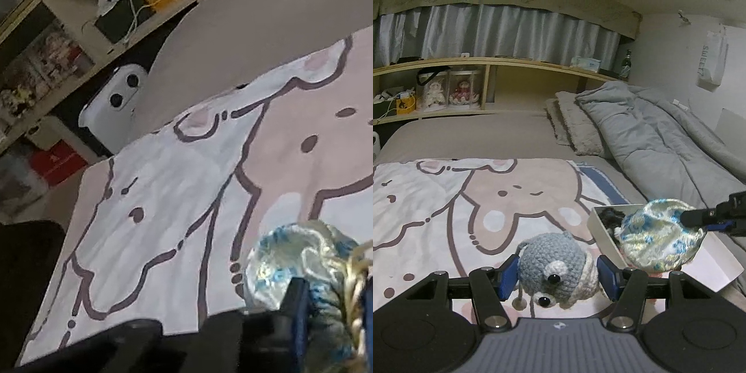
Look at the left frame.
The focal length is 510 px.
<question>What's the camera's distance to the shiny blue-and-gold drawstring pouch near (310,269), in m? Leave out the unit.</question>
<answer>0.125</answer>
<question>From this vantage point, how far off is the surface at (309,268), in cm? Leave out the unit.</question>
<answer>12.6</answer>
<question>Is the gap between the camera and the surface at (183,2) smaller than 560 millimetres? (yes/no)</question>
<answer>no</answer>
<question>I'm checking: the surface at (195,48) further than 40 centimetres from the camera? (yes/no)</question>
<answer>yes</answer>
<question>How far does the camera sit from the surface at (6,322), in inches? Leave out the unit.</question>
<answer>48.6</answer>
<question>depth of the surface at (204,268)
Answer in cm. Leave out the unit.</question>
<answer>53.6</answer>
